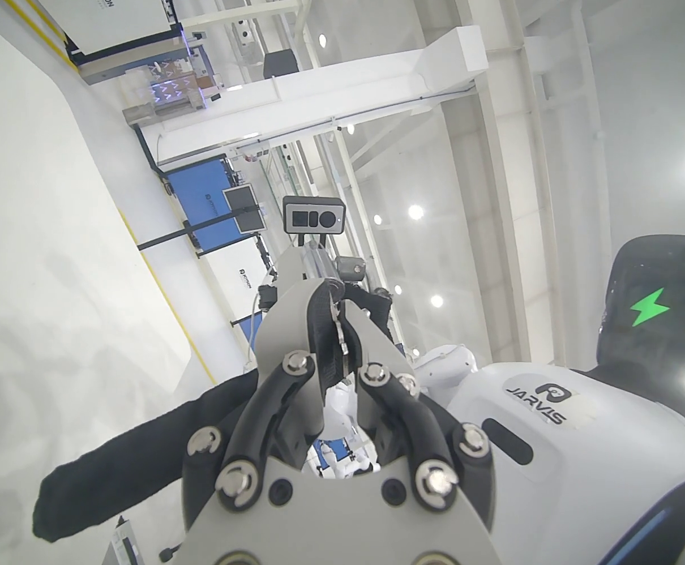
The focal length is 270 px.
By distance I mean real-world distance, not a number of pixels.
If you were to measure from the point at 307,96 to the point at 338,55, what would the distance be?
1456mm

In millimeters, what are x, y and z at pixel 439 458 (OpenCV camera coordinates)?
(24, 43, 63)

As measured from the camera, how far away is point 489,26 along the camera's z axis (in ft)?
11.59

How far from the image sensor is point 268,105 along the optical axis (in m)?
4.13

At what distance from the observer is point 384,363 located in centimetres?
9.5

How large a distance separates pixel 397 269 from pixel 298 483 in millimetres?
6240

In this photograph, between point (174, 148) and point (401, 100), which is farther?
point (401, 100)

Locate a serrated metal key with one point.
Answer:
(339, 332)

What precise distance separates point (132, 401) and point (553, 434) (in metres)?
0.50

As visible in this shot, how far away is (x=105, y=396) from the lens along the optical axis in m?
0.28

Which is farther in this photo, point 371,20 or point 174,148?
point 371,20

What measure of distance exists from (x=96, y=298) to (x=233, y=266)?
444.4 centimetres

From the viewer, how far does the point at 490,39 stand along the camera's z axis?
3.56 meters

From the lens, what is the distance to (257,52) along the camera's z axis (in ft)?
14.94

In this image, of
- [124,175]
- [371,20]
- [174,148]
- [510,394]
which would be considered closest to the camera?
[510,394]

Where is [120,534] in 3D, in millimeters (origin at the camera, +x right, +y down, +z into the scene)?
(-933, 1049, 942)

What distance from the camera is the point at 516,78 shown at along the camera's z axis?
147.78 inches

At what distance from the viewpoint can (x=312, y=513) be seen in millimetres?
52
